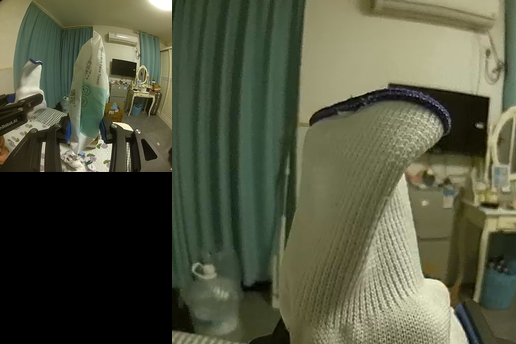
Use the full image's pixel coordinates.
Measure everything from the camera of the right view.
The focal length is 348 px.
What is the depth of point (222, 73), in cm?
189.6
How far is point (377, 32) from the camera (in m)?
2.008
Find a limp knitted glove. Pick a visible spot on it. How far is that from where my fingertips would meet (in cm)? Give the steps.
Where the fingertips would meet: at (380, 310), depth ≈ 13.1 cm
Limp knitted glove: at (366, 325), depth ≈ 9.2 cm
Ahead = object depth - fingertip depth = 9.2 - 13.1 = -3.9 cm
Right of the fingertips ≈ -0.3 cm
Down from the fingertips ≈ -0.6 cm
Distance = √(ahead² + right² + down²) = √((-3.9)² + (-0.3)² + (-0.6)²) = 4.0 cm
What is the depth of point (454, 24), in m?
2.072
